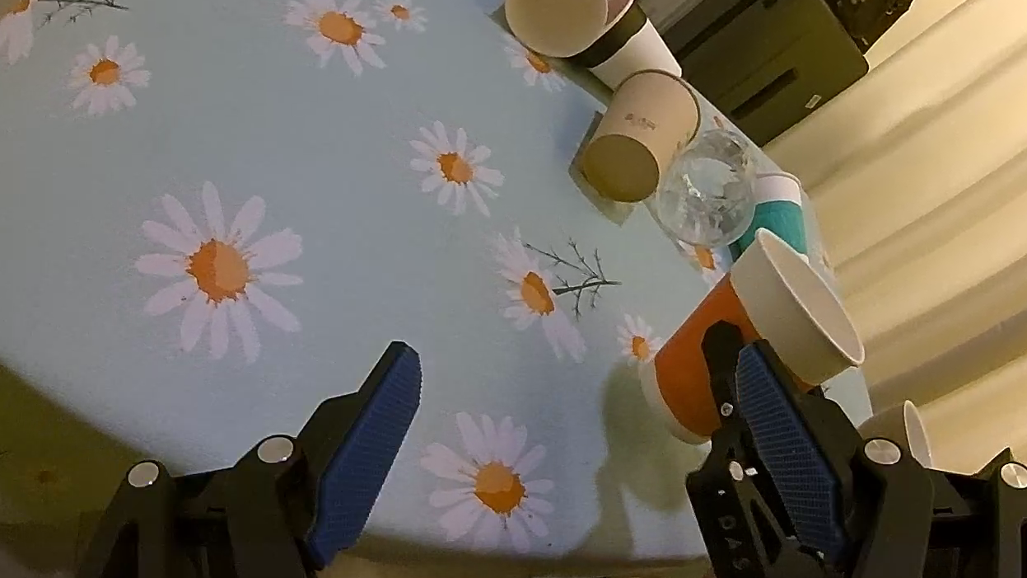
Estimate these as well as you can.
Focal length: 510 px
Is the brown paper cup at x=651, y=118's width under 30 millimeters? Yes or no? no
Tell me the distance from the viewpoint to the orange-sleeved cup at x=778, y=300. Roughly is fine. approximately 194 millimeters
